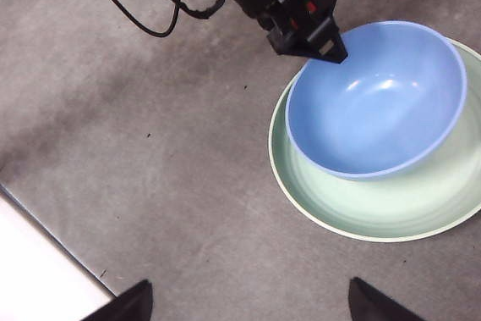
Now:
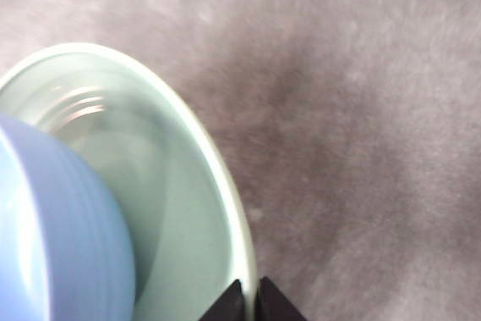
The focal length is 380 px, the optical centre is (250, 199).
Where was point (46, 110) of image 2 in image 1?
out of view
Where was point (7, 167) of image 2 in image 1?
out of view
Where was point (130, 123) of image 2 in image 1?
out of view
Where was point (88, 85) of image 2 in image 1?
out of view
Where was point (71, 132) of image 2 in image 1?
out of view
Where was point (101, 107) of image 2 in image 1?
out of view
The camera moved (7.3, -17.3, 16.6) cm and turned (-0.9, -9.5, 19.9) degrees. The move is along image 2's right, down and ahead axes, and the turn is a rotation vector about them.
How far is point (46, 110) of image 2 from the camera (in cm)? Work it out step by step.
Match in image 1: out of view, so can't triangulate
Estimated depth ≈ 18.8 cm
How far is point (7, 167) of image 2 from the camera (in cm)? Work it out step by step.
Match in image 1: out of view, so can't triangulate
Estimated depth ≈ 18.3 cm
